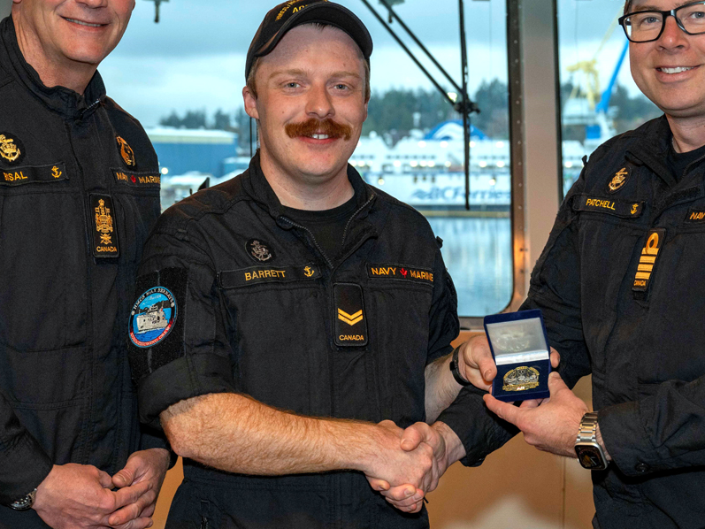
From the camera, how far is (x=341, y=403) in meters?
1.75

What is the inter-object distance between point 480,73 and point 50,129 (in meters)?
2.81

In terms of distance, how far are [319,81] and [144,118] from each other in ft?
8.65

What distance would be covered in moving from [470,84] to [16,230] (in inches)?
116

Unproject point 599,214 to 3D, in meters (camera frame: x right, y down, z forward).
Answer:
(0.52, -0.10, 1.94)

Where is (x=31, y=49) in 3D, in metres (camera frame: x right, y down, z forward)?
(-0.63, -0.42, 1.83)

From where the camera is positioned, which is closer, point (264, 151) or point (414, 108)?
point (264, 151)

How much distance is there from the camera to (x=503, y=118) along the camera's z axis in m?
4.28

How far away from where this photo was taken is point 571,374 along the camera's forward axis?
2.17m

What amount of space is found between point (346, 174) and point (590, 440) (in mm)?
707

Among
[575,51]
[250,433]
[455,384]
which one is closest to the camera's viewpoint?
[250,433]

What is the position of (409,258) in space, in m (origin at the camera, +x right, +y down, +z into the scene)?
(0.12, -0.01, 1.89)

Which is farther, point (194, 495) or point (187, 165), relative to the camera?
point (187, 165)

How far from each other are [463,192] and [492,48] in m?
0.67

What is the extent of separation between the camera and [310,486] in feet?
5.58

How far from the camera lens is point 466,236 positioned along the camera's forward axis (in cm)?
431

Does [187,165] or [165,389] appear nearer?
[165,389]

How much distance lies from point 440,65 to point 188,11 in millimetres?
1174

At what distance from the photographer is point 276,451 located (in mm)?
1630

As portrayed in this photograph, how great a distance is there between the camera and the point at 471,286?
4.24m

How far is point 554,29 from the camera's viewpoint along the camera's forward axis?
419cm

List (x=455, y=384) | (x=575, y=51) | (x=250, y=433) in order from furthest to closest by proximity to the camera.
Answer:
(x=575, y=51), (x=455, y=384), (x=250, y=433)

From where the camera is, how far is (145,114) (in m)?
4.28
